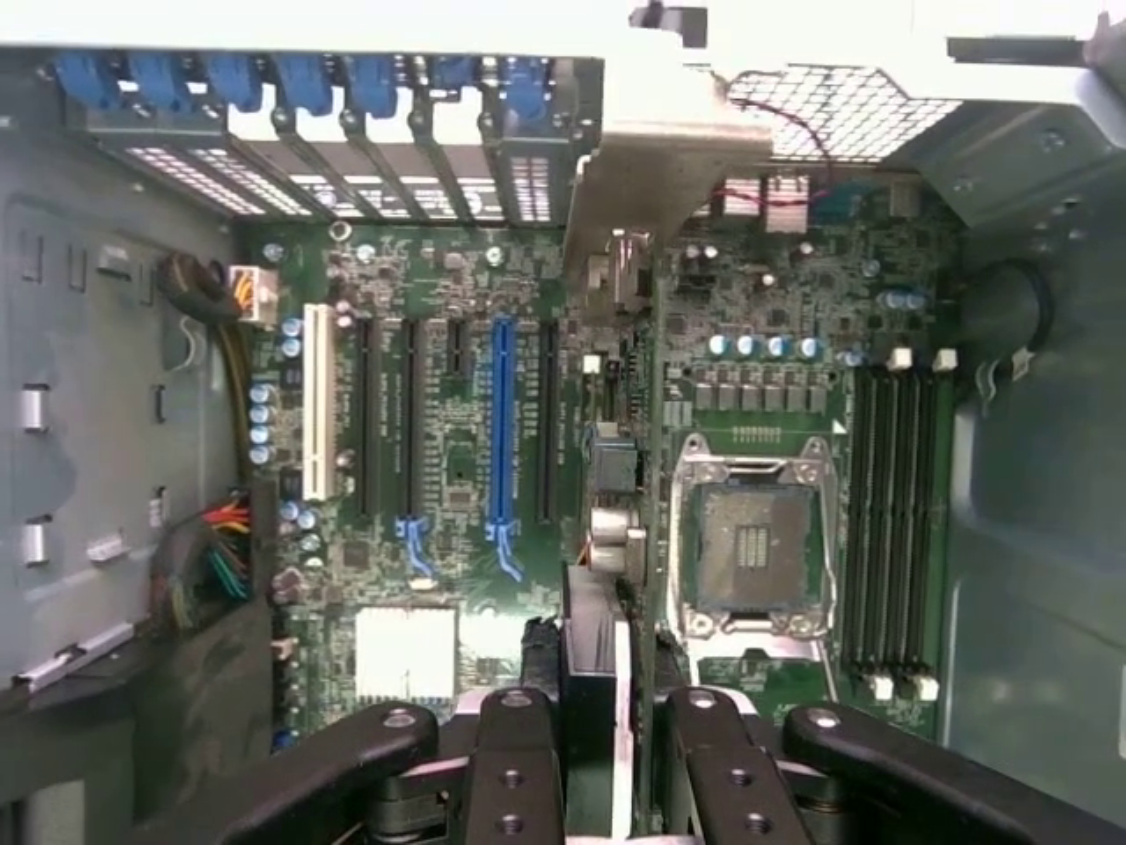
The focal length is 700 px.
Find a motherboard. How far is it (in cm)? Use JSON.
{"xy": [460, 430], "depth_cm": 31.5}
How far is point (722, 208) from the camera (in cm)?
28.6
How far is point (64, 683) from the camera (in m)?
0.200
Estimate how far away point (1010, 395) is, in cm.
28.0
